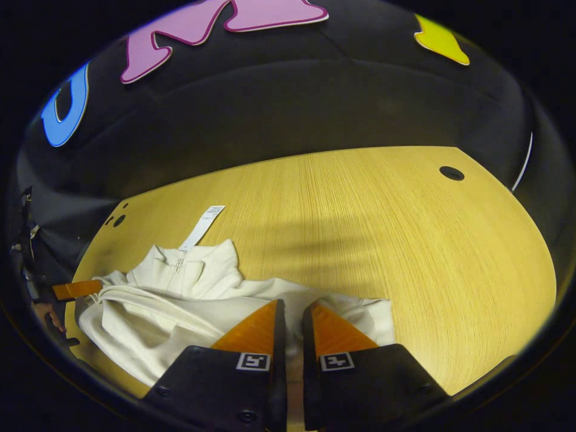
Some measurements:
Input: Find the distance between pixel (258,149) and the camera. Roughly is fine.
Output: 39 cm
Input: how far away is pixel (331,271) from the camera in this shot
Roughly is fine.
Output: 20 cm
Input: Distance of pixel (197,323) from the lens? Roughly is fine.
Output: 15 cm
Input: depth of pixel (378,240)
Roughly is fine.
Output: 21 cm
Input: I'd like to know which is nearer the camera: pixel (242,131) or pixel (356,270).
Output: Pixel (356,270)
